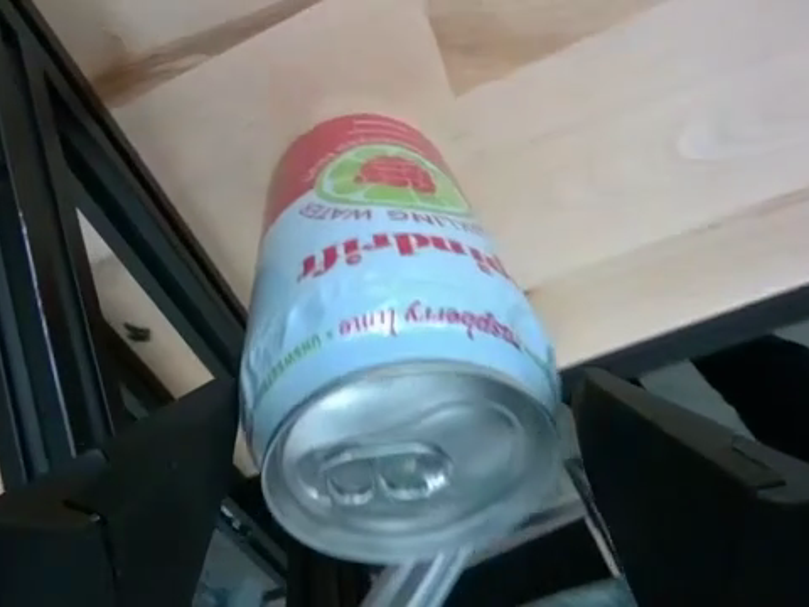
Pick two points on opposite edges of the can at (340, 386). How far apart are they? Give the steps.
Physical size ~ 6.1 cm
Endpoints: (246, 444), (513, 282)
Apparent size = sqrt((513 - 246)**2 + (444 - 282)**2) = 312 px
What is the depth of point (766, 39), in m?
0.177
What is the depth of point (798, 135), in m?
0.197
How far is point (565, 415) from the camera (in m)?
0.104
